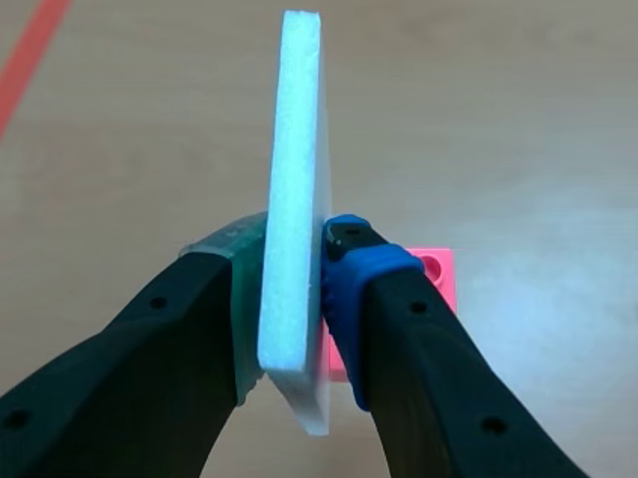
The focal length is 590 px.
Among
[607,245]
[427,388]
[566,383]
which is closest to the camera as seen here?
[427,388]

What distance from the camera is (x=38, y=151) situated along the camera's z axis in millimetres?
314

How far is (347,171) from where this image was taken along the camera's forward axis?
0.287 metres

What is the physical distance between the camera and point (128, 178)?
299 mm

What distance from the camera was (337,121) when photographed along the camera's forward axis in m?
0.303

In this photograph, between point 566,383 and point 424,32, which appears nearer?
point 566,383

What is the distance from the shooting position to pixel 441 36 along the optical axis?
1.068 ft

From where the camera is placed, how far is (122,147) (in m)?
0.310

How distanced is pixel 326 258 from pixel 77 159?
0.772ft

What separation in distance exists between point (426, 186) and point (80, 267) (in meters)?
0.163

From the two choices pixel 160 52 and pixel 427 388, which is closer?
pixel 427 388

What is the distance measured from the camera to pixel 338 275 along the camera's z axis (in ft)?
0.353

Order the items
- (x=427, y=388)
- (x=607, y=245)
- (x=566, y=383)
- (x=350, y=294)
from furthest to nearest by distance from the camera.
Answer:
(x=607, y=245) → (x=566, y=383) → (x=350, y=294) → (x=427, y=388)

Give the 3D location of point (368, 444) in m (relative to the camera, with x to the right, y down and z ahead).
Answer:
(0.019, 0.079, 0.228)

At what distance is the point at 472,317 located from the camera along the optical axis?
24.2 cm

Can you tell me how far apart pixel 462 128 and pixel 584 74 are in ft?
0.250

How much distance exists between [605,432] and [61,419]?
20.6 cm

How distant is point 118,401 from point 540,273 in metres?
0.210

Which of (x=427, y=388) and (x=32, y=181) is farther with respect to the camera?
(x=32, y=181)

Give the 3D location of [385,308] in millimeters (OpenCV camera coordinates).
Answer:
(10, 10, 90)

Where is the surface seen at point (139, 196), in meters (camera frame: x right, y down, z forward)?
(-0.087, -0.021, 0.293)

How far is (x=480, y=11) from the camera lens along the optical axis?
33.3 centimetres

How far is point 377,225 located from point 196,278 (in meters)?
0.177
